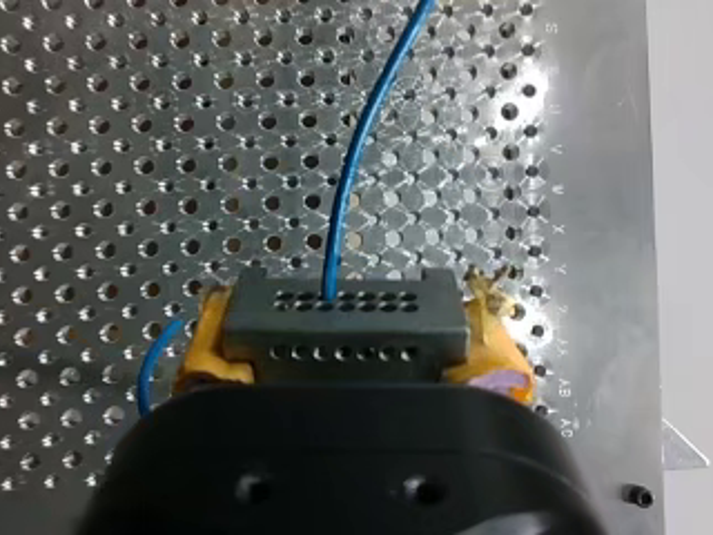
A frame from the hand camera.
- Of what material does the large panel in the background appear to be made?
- Shiny metal
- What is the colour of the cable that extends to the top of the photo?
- Blue
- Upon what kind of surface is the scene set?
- A flat panel full of holes
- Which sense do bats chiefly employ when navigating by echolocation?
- Bats chiefly employ their sense of hearing when navigating by echolocation.
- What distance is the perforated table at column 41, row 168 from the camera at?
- It's about 33.1 cm away.
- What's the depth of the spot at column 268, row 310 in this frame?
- Its depth is about 12.2 cm.
